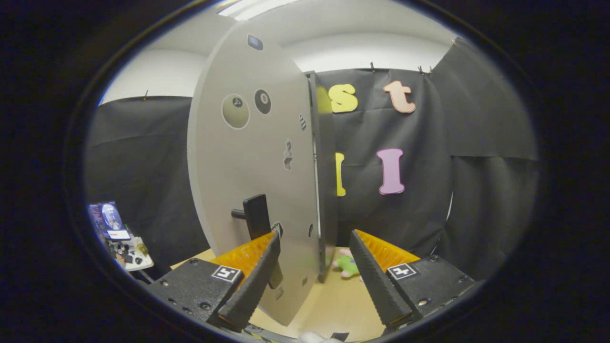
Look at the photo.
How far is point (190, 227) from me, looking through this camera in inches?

38.3 inches

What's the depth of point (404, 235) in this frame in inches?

33.4 inches

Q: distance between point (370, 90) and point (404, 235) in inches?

44.3 inches

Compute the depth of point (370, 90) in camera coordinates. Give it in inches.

31.9 inches

